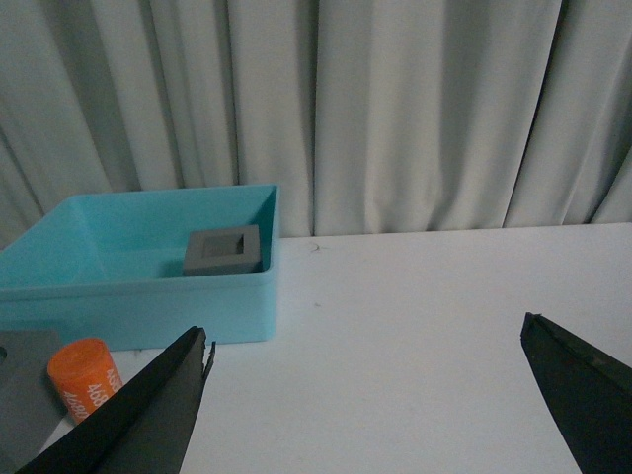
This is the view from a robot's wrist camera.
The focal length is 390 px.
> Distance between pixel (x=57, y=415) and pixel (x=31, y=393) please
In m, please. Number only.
0.05
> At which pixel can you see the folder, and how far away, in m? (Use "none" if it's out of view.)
none
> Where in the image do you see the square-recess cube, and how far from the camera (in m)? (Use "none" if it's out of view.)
(x=224, y=250), 0.49 m
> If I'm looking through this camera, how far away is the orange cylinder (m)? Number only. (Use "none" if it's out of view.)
0.33
